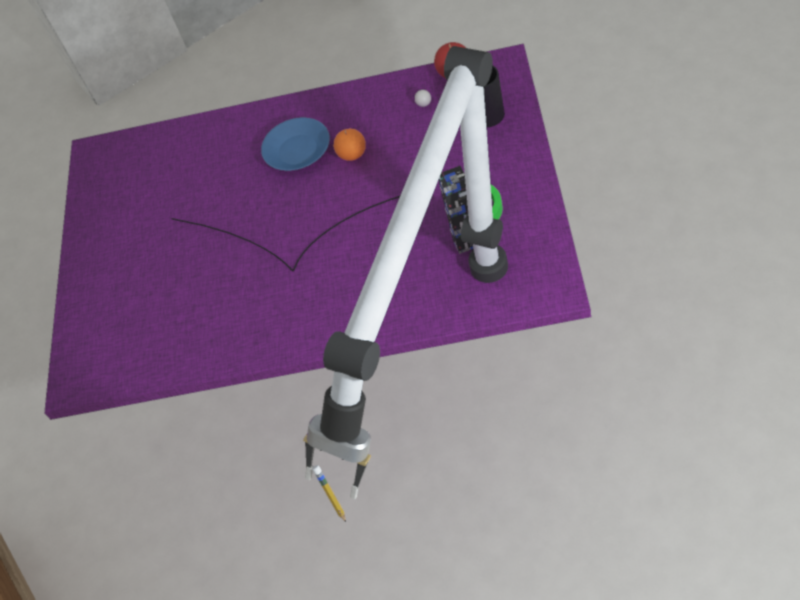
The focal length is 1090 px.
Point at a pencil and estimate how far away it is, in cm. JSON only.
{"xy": [329, 492], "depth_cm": 158.0}
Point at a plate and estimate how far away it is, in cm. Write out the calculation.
Location: (295, 144)
Opposite edges: (262, 144), (327, 144)
Size in the image = 327 − 262 = 65 px
True size ≈ 13.6 cm
Distance from the camera = focal length × true size ÷ size in the image = 1090 × 13.6 ÷ 65 = 228.1 cm
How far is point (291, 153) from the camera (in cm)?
222.8
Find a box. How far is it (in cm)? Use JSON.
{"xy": [455, 203], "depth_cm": 189.6}
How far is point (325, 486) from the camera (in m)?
1.58
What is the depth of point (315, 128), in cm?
224.0
